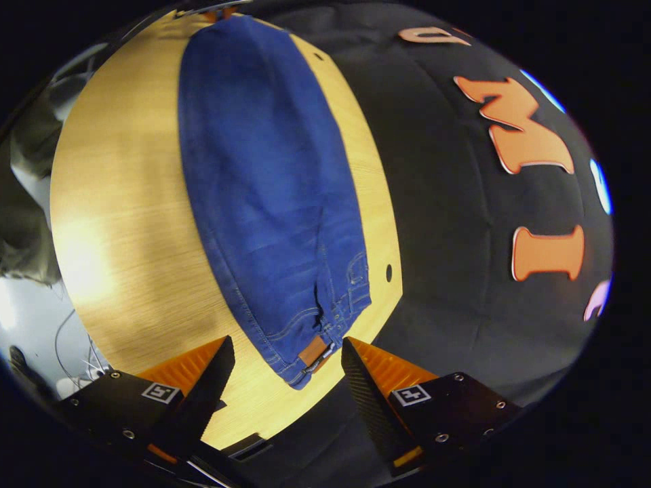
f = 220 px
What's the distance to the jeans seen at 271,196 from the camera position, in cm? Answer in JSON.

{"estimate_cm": 23.0}

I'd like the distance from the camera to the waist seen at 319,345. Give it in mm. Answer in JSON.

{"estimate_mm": 260}

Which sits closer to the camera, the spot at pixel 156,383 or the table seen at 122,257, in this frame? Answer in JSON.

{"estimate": "spot at pixel 156,383"}

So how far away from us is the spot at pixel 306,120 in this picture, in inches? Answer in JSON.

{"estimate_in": 12.0}

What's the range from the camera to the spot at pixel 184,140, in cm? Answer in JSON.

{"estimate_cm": 15.1}

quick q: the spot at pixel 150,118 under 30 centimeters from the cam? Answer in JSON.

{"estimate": true}

